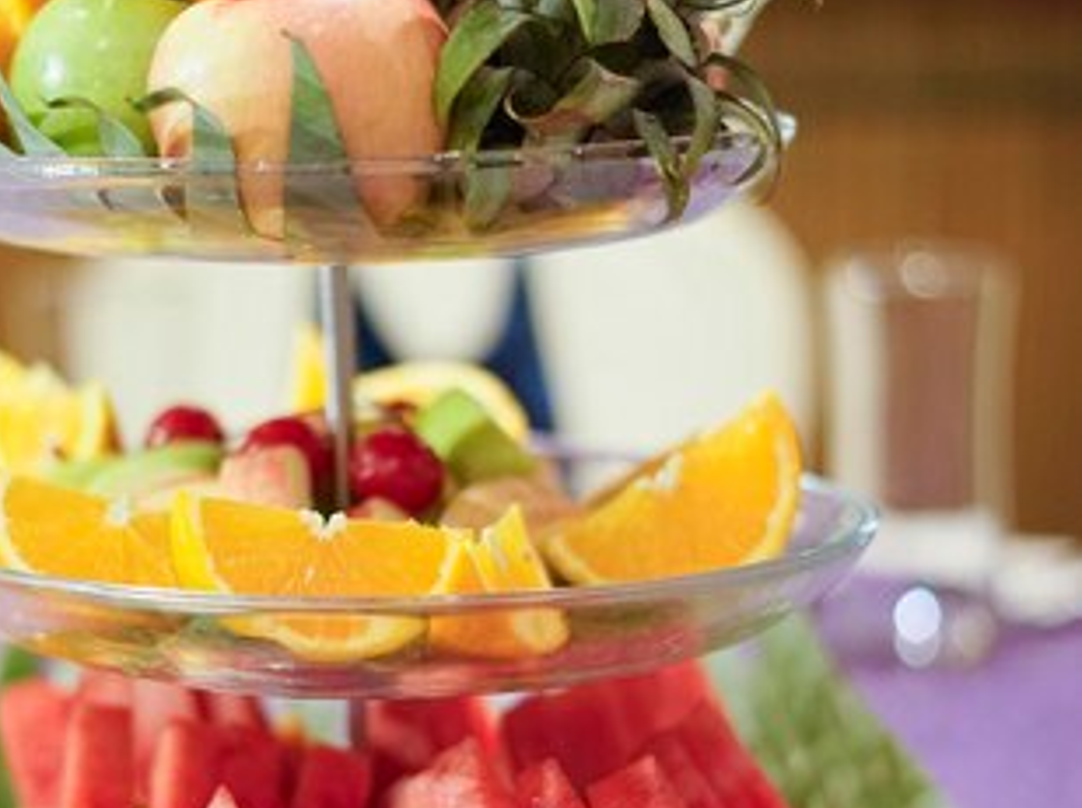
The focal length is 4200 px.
1. the depth at the middle tier glass bowl near (421, 638)?
Approx. 105.2 centimetres
2. nearer the camera? the top tier glass bowl near (323, 201) or the drinking glass near (922, 438)
The top tier glass bowl
3. The drinking glass near (922, 438) less wide than 4 centimetres?
No
